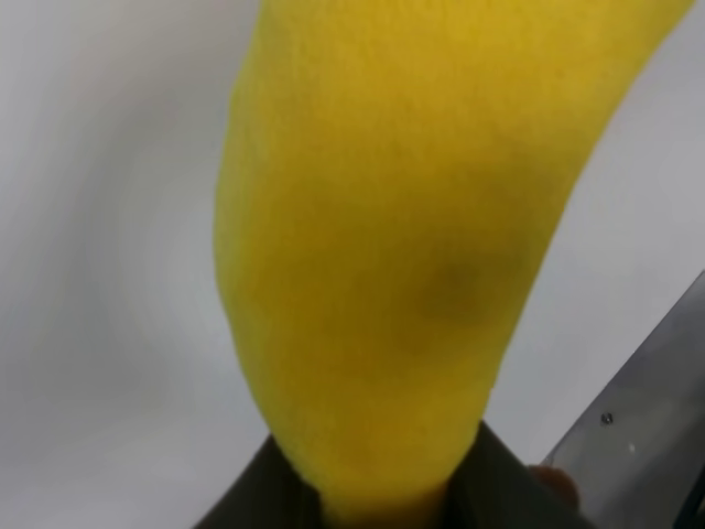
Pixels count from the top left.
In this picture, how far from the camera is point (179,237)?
31.4cm
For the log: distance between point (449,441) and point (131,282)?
26.0cm
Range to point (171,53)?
28.9cm
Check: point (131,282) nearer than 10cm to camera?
no
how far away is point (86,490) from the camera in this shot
35.3cm
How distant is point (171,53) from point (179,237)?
8.1cm
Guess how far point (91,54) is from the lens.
28.9cm
